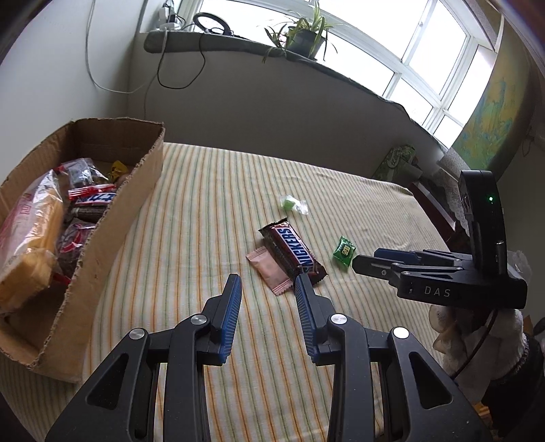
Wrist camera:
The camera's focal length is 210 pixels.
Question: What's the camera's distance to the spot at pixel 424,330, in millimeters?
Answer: 193 millimeters

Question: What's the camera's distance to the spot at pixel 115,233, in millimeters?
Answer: 133 millimeters

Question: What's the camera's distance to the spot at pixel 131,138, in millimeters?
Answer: 199 millimeters

